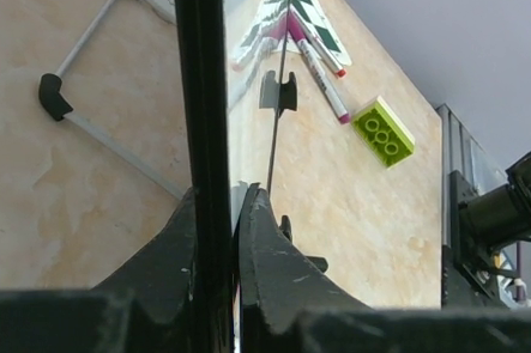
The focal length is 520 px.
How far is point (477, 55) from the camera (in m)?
0.823
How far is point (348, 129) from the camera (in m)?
0.528
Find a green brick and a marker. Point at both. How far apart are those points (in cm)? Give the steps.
Green brick: at (379, 128), depth ~ 53.8 cm
Marker: at (302, 42), depth ~ 55.2 cm
Offset in the image plane ~ 12.0 cm
Depth offset = 55.2 - 53.8 = 1.4 cm
Total distance = sqrt(offset in the image plane**2 + depth offset**2) = sqrt(12.0**2 + 1.4**2) = 12.1 cm
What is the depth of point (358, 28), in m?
0.765
